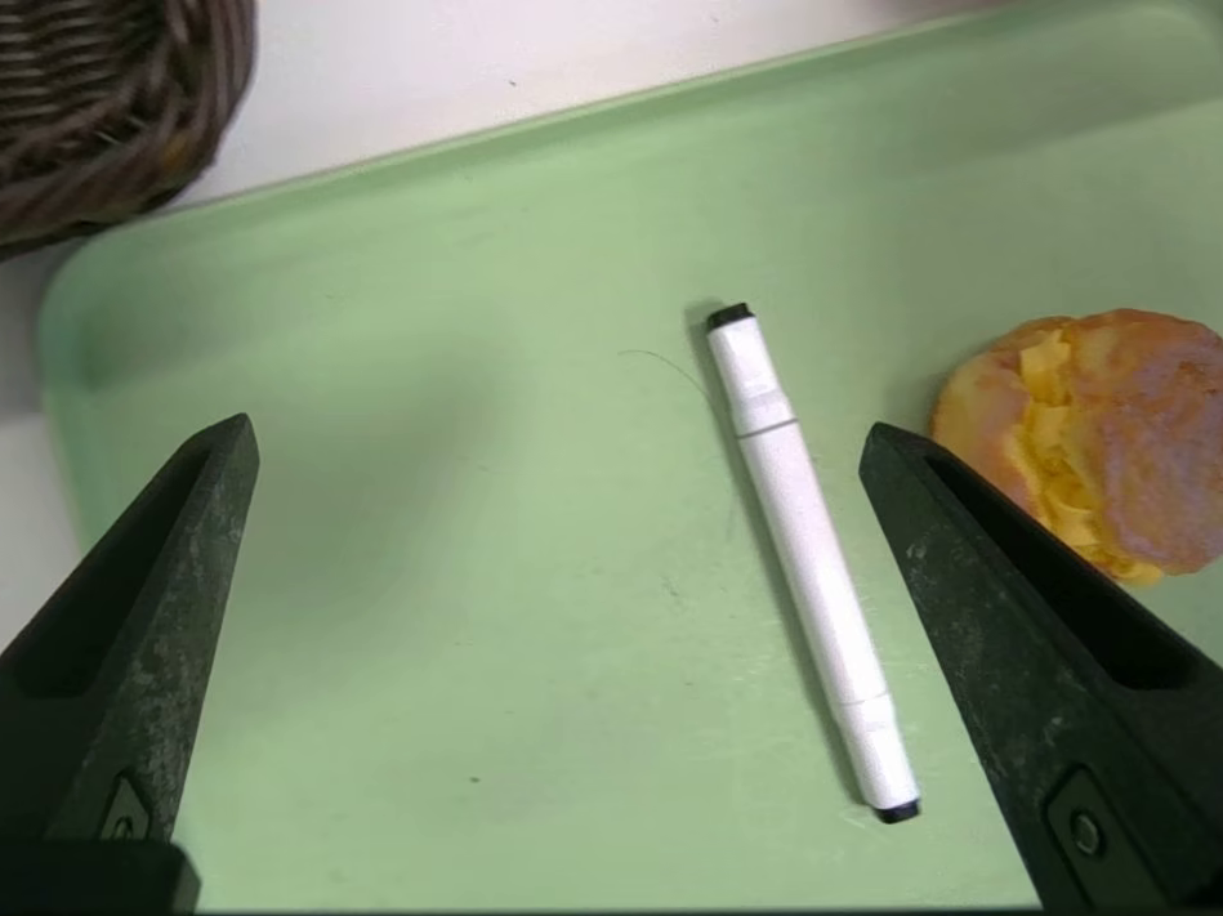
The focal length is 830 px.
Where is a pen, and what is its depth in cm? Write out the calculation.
Location: (808, 553)
Edge pixels: (726, 309), (900, 820)
Apparent size = √((900 - 726)² + (820 - 309)²) = 540 px
Physical size ≈ 15.3 cm
Depth = focal length × physical size / apparent size = 830 × 15.3 / 540 = 23.5 cm
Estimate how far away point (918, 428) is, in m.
0.251
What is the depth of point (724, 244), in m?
0.255
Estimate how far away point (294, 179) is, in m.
0.253
